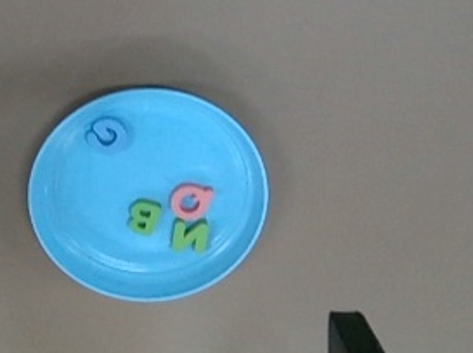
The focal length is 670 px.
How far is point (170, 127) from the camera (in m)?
0.556
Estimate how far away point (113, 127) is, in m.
0.547
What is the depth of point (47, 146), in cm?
53.5
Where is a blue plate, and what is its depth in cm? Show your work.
Pixel: (149, 179)
Edge pixels: (28, 194), (267, 194)
Apparent span = 267 - 28 = 239 px
Actual span ≈ 19.7 cm
Distance = focal length × actual span / apparent span = 670 × 19.7 / 239 = 55.2 cm
